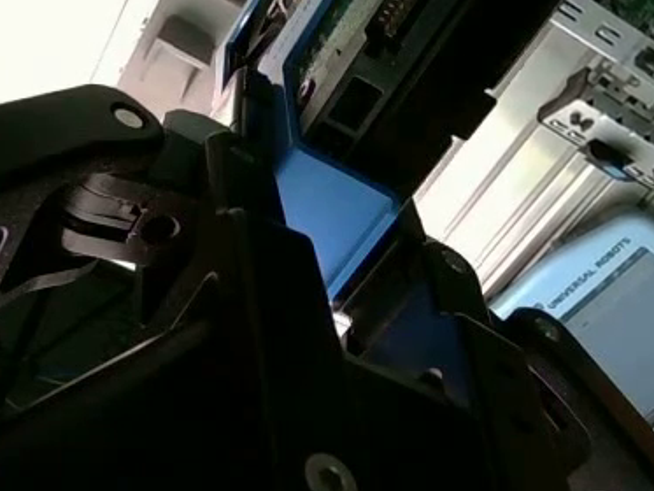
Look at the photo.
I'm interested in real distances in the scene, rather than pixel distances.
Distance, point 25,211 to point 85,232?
~1.5 centimeters
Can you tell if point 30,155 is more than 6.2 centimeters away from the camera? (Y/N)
Y
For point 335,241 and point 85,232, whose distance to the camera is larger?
Point 335,241 is the farther one.
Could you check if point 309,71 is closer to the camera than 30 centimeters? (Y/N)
Y
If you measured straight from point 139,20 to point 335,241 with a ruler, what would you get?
The distance is about 37.6 centimeters.
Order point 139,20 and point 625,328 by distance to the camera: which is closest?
Pretty sure it's point 139,20.
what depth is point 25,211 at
It's roughly 9.0 centimeters from the lens.
